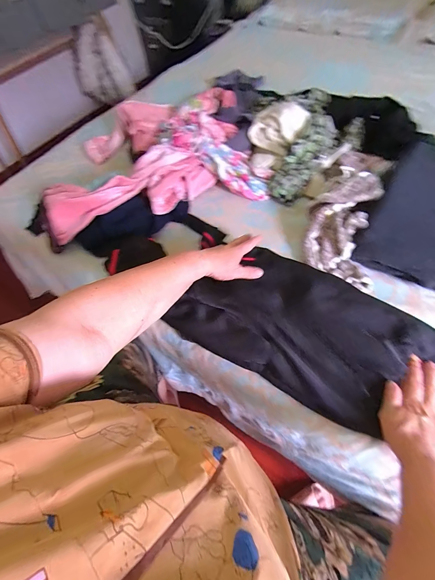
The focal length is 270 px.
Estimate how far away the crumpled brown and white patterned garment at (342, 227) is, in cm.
61.4
